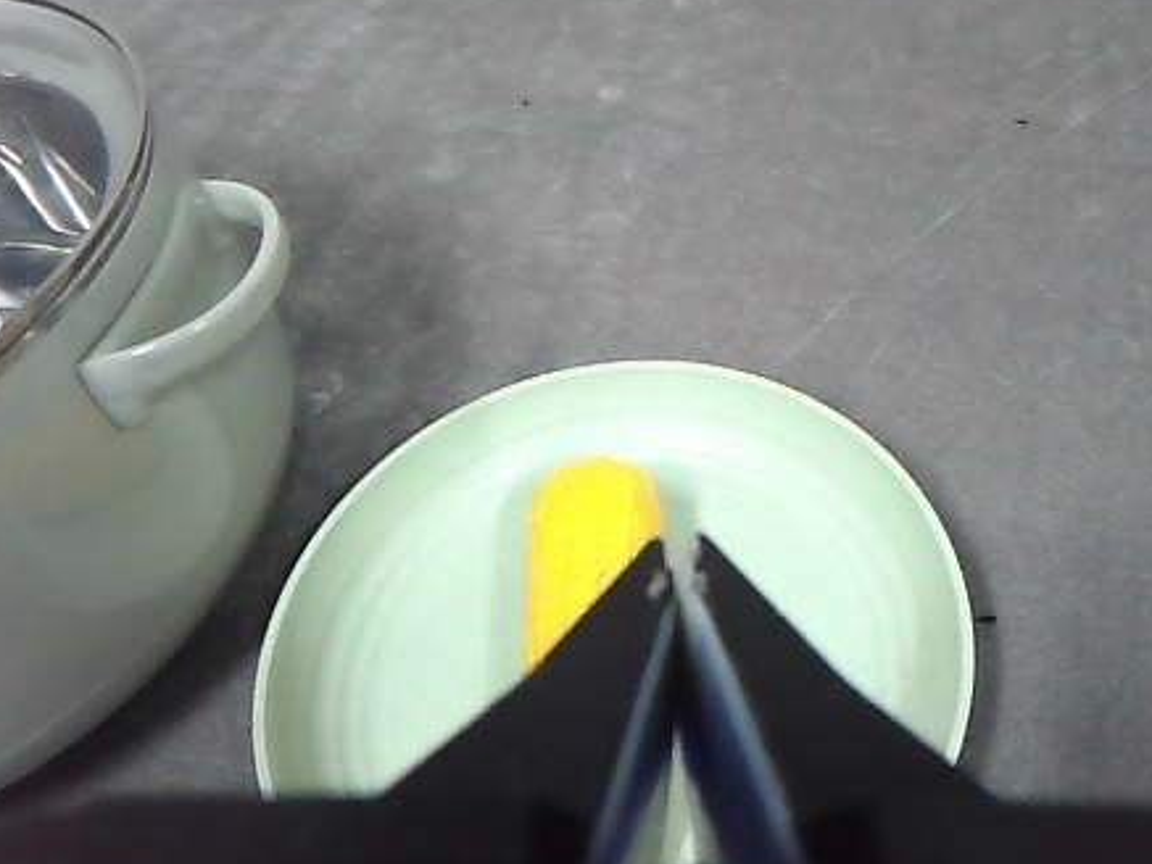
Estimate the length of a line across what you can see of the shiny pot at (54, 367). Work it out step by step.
Actual size ≈ 22.0 cm
Edges: (54, 6), (54, 749)
Size in pixels = 749 - 6 = 743 px
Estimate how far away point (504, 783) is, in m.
0.080
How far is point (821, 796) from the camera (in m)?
0.079
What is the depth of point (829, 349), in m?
0.432
